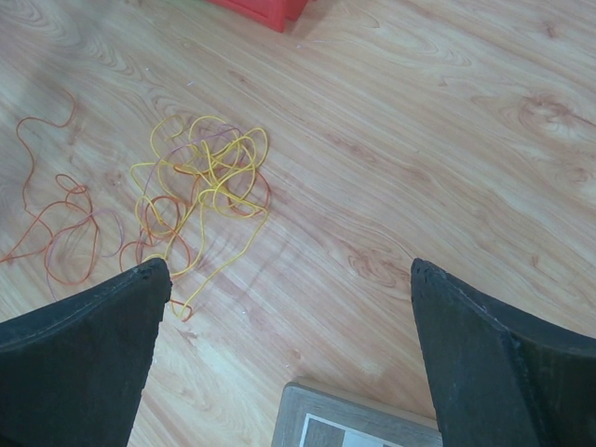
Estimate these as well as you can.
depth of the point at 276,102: 40.1 cm
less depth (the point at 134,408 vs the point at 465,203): the point at 134,408
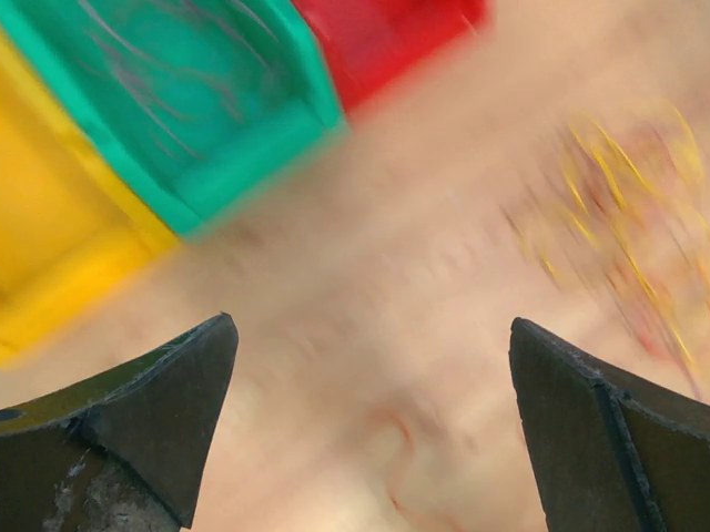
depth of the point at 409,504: 32.7 cm
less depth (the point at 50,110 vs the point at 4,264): the point at 50,110
